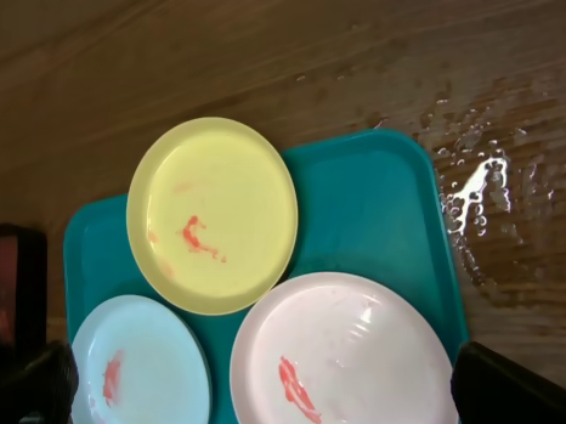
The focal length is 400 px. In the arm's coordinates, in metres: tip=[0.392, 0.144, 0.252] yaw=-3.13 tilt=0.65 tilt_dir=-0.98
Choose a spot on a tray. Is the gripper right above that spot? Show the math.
Tray: at (372, 232)
Spot straight below the gripper: (379, 291)
Offset right in the image ~ -0.007 m
Offset up in the image ~ 0.048 m
Image right, in the arm's axes = (cos(yaw), sin(yaw)) = (cos(-3.13), sin(-3.13)) = (-1.000, -0.012)
Image up, in the arm's axes = (-sin(yaw), cos(yaw)) = (0.012, -1.000)
Move = offset right * image right + offset up * image up = -0.007 * (-1.000, -0.012) + 0.048 * (0.012, -1.000) = (0.008, -0.048) m
New position = tip + move = (0.392, 0.144) + (0.008, -0.048) = (0.400, 0.096) m
Length of the move = sqrt(0.008**2 + (-0.048)**2) = 0.049 m
Lined up (within 0.02 m)? 0.049 >= 0.02, so no
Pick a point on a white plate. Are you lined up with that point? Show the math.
White plate: at (332, 328)
Spot straight below the gripper: (379, 291)
Offset right in the image ~ -0.041 m
Offset up in the image ~ -0.034 m
Image right, in the arm's axes = (cos(yaw), sin(yaw)) = (cos(-3.13), sin(-3.13)) = (-1.000, -0.012)
Image up, in the arm's axes = (-sin(yaw), cos(yaw)) = (0.012, -1.000)
Move = offset right * image right + offset up * image up = -0.041 * (-1.000, -0.012) + (-0.034) * (0.012, -1.000) = (0.041, 0.034) m
New position = tip + move = (0.392, 0.144) + (0.041, 0.034) = (0.433, 0.178) m
Length of the move = sqrt(0.041**2 + 0.034**2) = 0.053 m
Lined up (within 0.02 m)? 0.053 >= 0.02, so no
